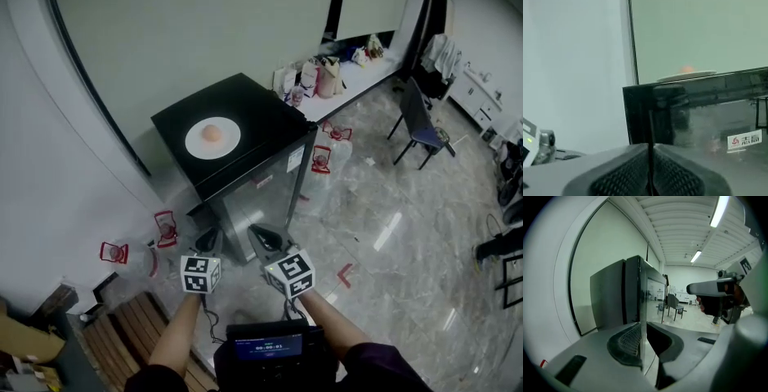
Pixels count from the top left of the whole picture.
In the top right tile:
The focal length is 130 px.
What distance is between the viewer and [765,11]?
743 millimetres

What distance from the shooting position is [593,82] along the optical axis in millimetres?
812

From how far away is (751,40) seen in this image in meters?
0.79

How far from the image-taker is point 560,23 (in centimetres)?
82.6

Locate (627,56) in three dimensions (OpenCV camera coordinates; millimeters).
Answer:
(-112, -248, 801)

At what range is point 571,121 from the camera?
0.86 m

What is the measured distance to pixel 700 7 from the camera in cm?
81.9

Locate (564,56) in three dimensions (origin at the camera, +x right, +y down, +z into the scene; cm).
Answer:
(-56.7, -27.4, 83.6)

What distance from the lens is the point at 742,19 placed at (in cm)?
78.4

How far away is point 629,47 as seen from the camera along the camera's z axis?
2.772 feet

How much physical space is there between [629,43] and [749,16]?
0.96 metres

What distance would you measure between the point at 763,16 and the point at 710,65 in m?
0.67

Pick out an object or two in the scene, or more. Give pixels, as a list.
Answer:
- plate [692,75]
- glass door [746,113]

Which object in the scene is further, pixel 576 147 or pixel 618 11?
pixel 576 147

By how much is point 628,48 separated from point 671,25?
14.03 inches

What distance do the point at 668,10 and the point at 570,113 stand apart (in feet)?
3.31
